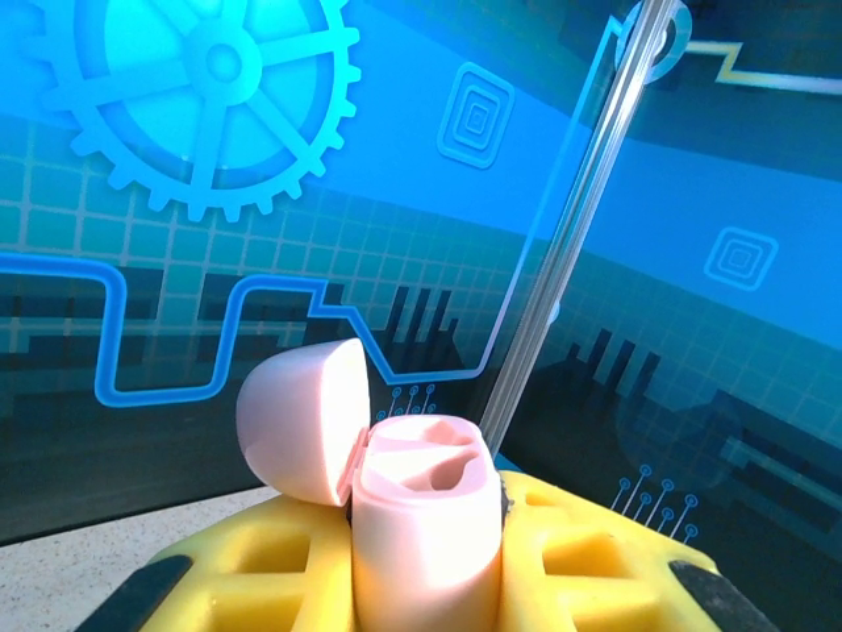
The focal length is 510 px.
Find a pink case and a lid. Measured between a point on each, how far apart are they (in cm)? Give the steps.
Pink case: at (422, 477), depth ≈ 7.6 cm
Lid: at (303, 404), depth ≈ 6.9 cm
Difference across the image ≈ 2.0 cm
Depth difference = 7.6 - 6.9 = 0.7 cm
Straight-line distance = sqrt(difference across the image^2 + depth difference^2) = sqrt(2.0^2 + 0.7^2) = 2.1 cm
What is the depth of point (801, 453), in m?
0.65
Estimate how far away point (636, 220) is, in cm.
81.1
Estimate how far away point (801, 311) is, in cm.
65.4
